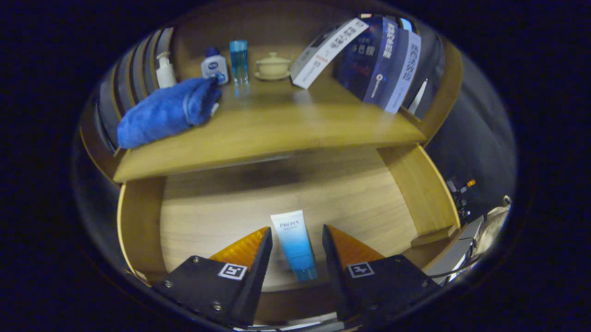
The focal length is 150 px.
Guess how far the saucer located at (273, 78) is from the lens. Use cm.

27 centimetres

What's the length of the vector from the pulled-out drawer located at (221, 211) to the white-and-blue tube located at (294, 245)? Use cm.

13 centimetres

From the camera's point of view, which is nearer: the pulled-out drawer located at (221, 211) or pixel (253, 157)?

Pixel (253, 157)

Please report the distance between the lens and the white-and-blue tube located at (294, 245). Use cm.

18 centimetres

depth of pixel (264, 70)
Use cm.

25 centimetres

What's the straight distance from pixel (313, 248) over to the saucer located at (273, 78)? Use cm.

38 centimetres

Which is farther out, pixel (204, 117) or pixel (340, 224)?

Pixel (340, 224)

